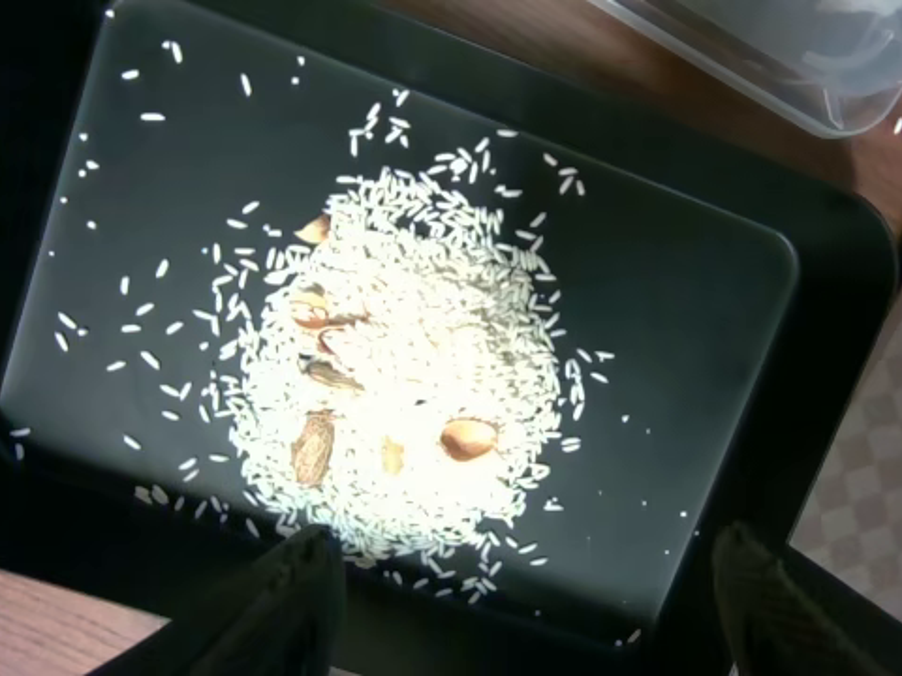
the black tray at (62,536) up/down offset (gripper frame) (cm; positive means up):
-7.0
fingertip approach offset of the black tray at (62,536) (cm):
7.5
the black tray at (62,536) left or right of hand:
left
